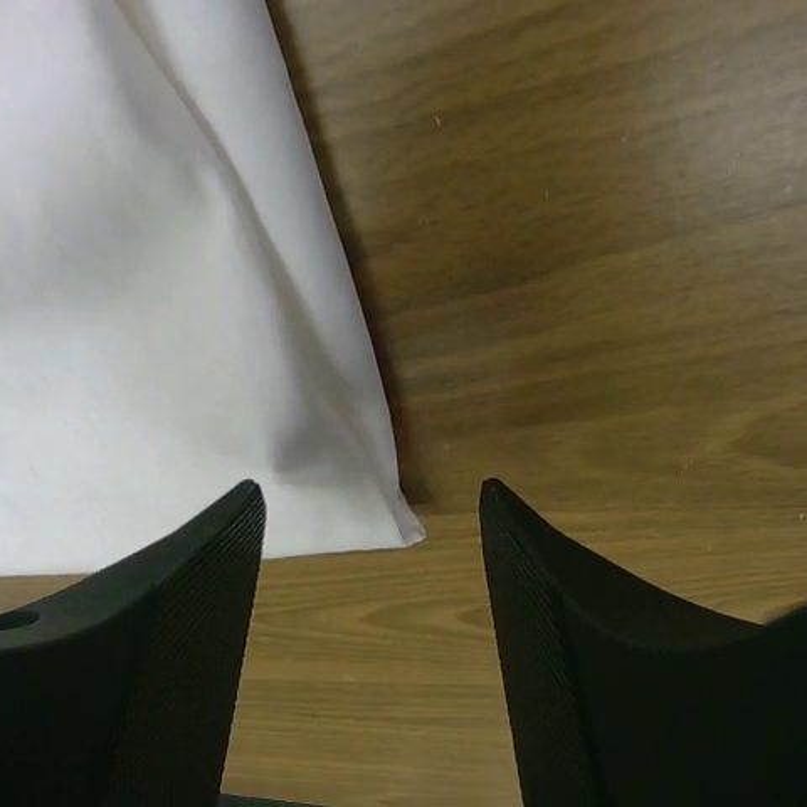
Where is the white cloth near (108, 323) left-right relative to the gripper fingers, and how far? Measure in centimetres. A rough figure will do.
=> Maybe 6 cm to the left.
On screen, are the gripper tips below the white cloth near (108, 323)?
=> Yes.
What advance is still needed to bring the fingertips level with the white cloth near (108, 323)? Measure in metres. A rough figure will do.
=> Close to 0.03 m.
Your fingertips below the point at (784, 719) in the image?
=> No.
